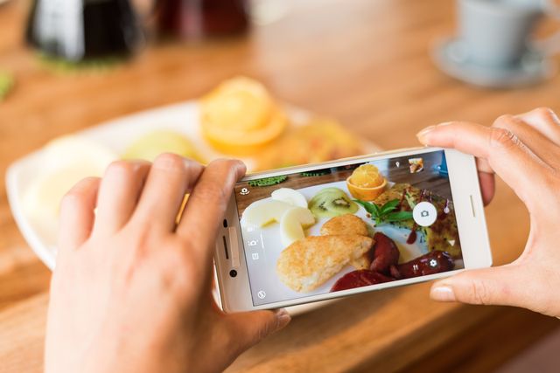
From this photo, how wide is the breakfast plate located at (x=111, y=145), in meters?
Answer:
I'd put it at 0.246 meters.
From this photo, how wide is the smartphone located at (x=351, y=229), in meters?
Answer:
I'd put it at 0.078 meters.
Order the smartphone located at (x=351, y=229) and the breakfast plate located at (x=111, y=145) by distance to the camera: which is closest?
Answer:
Pretty sure it's the smartphone.
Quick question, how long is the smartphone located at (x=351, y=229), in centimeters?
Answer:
Around 15.9 centimeters, longest side.
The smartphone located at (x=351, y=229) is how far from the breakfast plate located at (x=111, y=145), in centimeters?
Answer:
They're about 27.9 centimeters apart.
